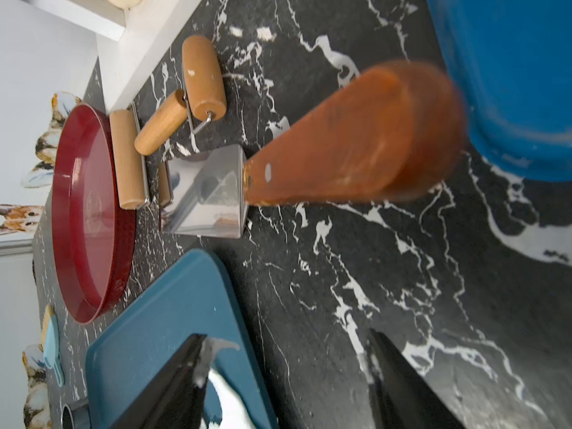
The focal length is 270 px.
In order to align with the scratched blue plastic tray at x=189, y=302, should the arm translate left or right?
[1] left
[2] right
[1]
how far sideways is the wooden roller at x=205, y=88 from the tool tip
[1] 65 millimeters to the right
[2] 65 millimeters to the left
[2]
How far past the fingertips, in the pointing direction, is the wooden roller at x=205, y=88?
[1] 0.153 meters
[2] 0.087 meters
[1]
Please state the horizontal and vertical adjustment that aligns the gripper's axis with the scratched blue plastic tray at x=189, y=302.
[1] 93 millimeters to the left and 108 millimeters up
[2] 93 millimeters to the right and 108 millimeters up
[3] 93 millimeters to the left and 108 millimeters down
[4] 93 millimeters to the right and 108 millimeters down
[3]
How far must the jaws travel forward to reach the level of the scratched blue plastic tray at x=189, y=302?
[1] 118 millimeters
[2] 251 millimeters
[1]
